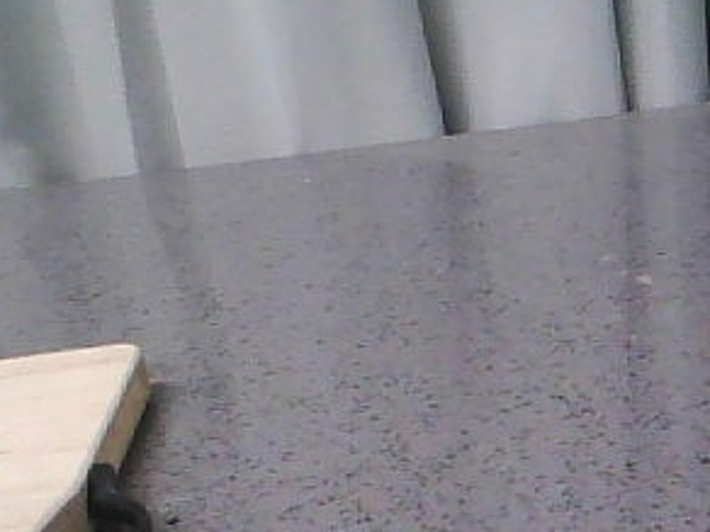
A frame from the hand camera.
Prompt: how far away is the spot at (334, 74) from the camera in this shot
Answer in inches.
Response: about 28.1 inches

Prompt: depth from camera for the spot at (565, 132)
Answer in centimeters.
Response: about 68.6 centimeters

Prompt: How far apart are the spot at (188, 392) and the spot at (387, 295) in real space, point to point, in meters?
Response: about 0.099 meters

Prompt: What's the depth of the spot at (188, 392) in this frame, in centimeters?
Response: about 41.6 centimeters

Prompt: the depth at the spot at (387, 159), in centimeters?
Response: about 68.8 centimeters

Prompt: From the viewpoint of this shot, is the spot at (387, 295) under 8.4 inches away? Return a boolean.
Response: false

